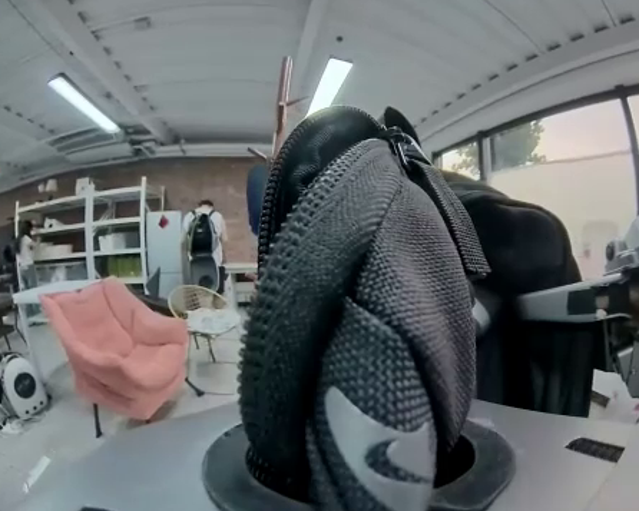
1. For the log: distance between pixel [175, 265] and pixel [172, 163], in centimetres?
173.3 centimetres
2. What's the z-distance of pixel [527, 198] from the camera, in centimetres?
179.0 centimetres
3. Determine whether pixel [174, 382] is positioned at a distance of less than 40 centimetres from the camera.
No
